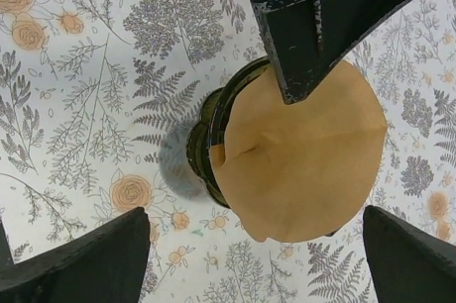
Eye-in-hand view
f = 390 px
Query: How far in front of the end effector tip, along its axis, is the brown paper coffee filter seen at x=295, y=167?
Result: Roughly 0.059 metres.
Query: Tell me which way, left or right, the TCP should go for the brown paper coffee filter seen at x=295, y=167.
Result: It's right for the brown paper coffee filter seen at x=295, y=167.
